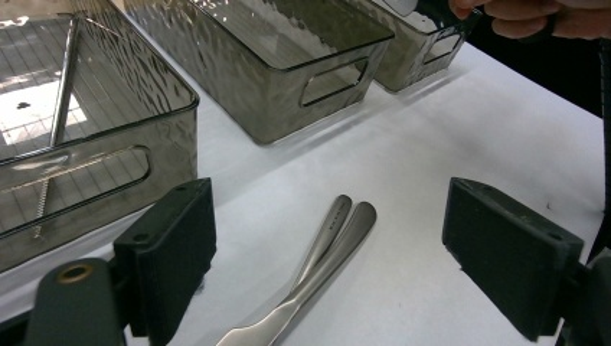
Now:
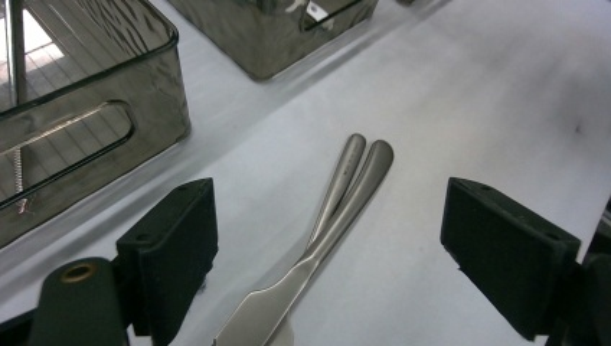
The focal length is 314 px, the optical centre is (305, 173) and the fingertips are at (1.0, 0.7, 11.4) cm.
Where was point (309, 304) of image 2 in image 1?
out of view
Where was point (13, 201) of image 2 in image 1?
[31, 225]
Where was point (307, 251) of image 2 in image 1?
[290, 295]
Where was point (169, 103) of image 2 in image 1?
[181, 154]
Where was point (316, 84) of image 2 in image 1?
[311, 151]
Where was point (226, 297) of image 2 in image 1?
[209, 333]
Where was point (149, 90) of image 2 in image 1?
[166, 142]
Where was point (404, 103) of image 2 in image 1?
[388, 172]
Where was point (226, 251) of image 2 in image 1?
[215, 290]
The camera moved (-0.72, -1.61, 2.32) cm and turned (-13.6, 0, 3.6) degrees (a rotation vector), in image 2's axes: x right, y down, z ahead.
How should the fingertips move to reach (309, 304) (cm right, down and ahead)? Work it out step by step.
Same point in image 1: out of view, so can't triangulate
Depth ~ 17.1 cm
Right of the camera = (x - centre x) * depth / focal length = (309 - 305) * 17.1 / 314 = 0.2 cm
Down from the camera = (y - centre y) * depth / focal length = (304 - 173) * 17.1 / 314 = 7.1 cm
From the fingertips = (right, down, depth) - fingertips = (0.2, 7.1, 17.1) - (1.0, 0.7, 11.4) = (-0.8, 6.4, 5.7) cm
Between the fingers? no
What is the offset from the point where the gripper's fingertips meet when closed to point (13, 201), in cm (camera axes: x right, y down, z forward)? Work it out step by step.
Same point in image 1: (31, 225)
Lens distortion: small
Corrected for the turn = (31, 225) rotated by (13.6, 0, -3.6) degrees = (37, 167)
Disparity in y = 167 - 201 = -34 px
Pixels from centre = 167 - 173 = -6 px
Depth = (focal length * move down - pixels from centre * move ahead) / disparity = (314 * (-1.61) - (-6) * 2.32) / (-34) = (-505.54 - (-13.92)) / (-34) = -491.62 / (-34) = 14.5 cm
Right of the camera = (x - centre x) * depth / focal length = (13 - 305) * 14.5 / 314 = -13.5 cm
Down from the camera = (y - centre y) * depth / focal length = (201 - 173) * 14.5 / 314 = 1.3 cm
From the fingertips = (right, down, depth) - fingertips = (-13.5, 1.3, 14.5) - (1.0, 0.7, 11.4) = (-14.5, 0.6, 3.1) cm
Between the fingers? no
